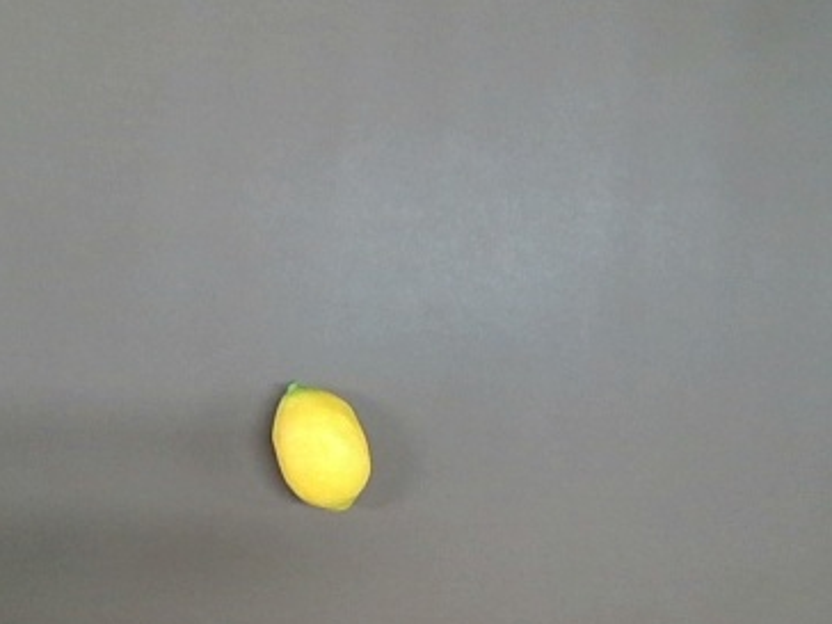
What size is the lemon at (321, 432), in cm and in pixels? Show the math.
True size ≈ 7.9 cm
Endpoints: (321, 389), (321, 508)
Size in the image = 508 - 389 = 119 px
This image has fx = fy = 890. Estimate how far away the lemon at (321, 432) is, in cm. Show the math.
Distance = focal length · true size / size in the image = 890 · 7.9 / 119 = 59.1 cm
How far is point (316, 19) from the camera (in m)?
0.611
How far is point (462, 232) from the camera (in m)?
0.624
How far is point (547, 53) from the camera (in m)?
0.619
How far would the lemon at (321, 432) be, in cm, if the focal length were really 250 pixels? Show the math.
Distance = focal length · true size / size in the image = 250 · 7.9 / 119 = 16.6 cm
